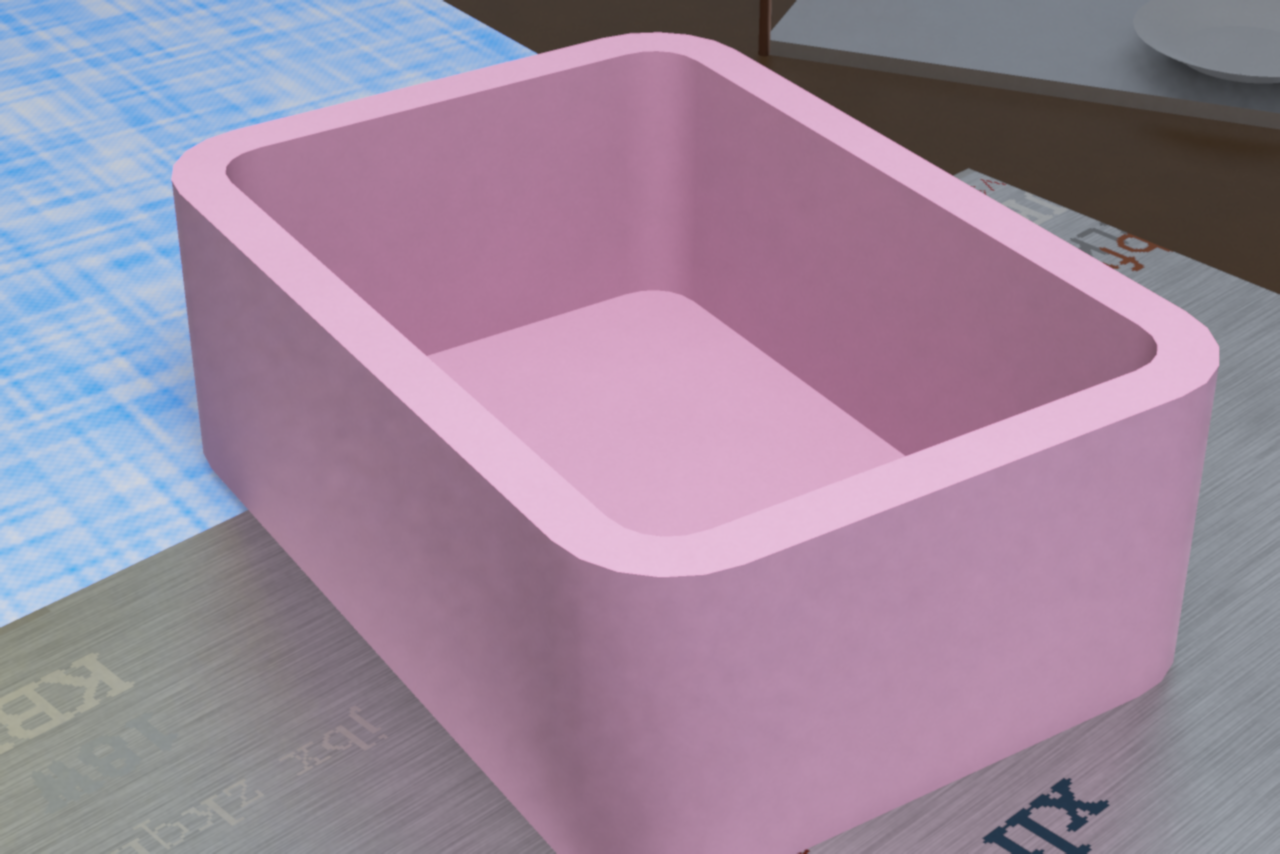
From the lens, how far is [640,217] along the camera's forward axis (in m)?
0.405

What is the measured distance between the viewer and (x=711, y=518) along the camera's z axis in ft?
1.157

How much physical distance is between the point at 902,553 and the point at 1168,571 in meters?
0.052

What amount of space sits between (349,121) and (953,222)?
9.6 cm

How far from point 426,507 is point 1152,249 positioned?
187 millimetres

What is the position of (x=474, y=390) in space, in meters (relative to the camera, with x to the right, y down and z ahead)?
(-0.027, -0.006, 0.384)

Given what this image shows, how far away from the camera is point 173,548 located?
0.351m

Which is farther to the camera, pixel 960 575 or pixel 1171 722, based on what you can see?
pixel 1171 722

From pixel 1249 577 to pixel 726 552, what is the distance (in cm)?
11.3

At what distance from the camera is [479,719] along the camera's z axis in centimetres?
30.4

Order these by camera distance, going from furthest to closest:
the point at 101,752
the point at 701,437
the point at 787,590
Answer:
1. the point at 701,437
2. the point at 101,752
3. the point at 787,590

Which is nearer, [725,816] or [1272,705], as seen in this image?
[725,816]

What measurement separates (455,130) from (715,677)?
0.135 meters

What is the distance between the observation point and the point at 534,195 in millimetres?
391

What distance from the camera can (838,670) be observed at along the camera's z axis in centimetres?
28.3

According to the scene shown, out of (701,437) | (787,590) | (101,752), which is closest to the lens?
(787,590)

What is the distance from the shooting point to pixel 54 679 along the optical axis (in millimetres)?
324

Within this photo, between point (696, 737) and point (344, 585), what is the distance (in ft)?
0.251

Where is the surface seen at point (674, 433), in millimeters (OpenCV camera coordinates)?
(5, 1, 373)

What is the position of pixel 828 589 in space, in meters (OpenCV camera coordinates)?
(0.022, 0.019, 0.275)

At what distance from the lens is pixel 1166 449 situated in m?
0.299

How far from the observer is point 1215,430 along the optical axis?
0.380 meters
